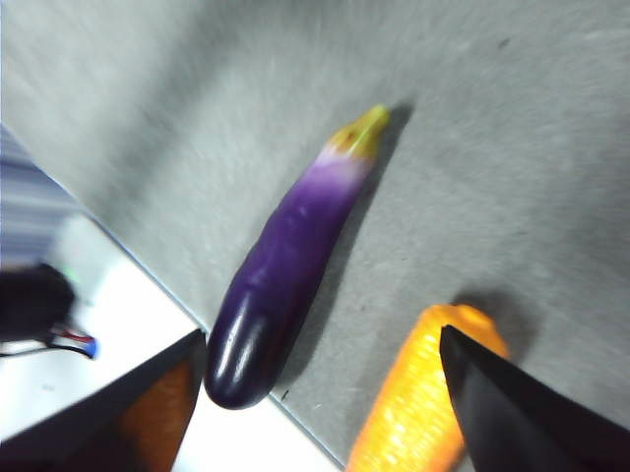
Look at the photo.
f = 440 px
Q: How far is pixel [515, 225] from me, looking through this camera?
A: 0.229 m
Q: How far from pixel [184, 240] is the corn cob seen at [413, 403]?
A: 0.223 m
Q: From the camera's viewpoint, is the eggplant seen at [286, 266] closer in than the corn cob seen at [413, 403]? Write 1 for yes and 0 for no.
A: 0
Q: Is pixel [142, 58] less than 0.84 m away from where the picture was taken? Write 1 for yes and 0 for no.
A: 1
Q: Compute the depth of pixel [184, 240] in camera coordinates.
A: 0.347 m
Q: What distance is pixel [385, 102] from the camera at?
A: 0.270 m
